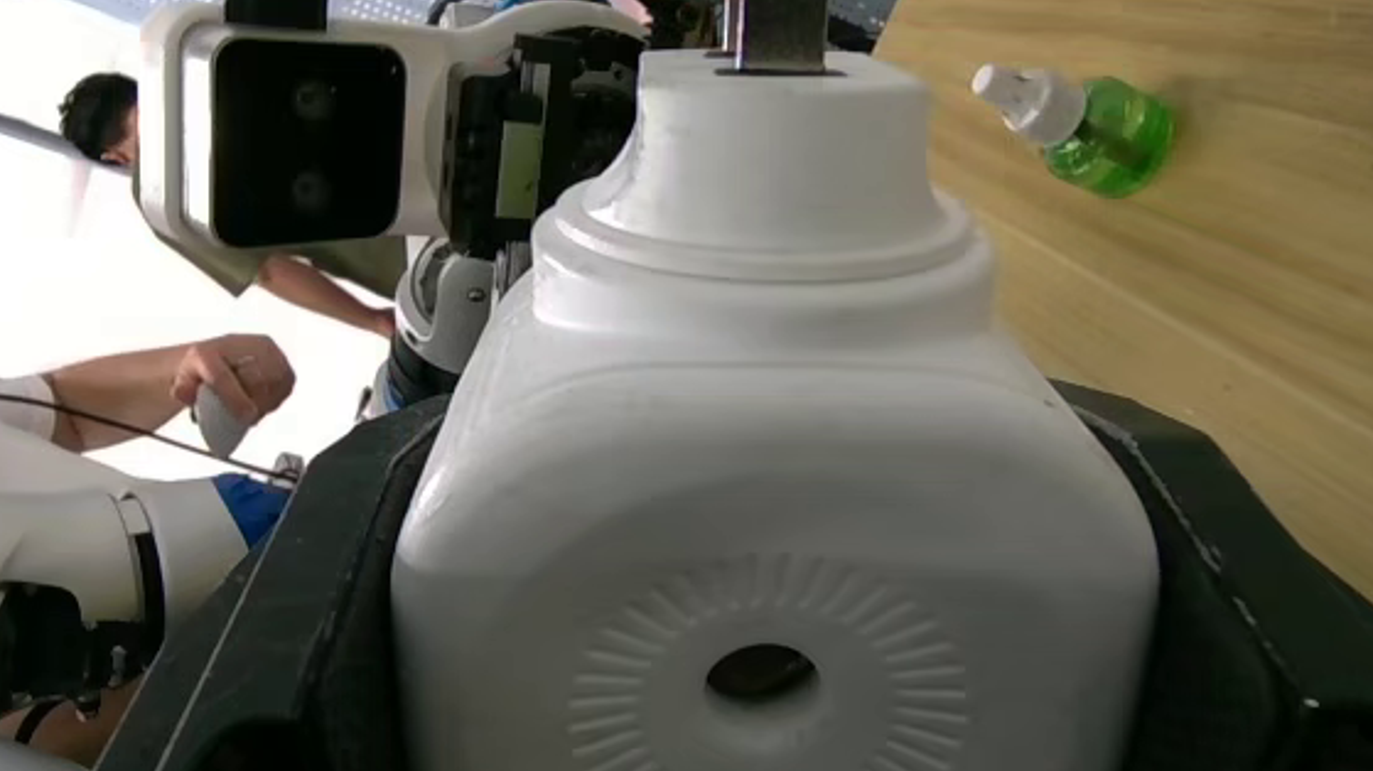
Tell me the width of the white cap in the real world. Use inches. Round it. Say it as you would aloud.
one inch
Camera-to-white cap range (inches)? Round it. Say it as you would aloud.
fourteen inches
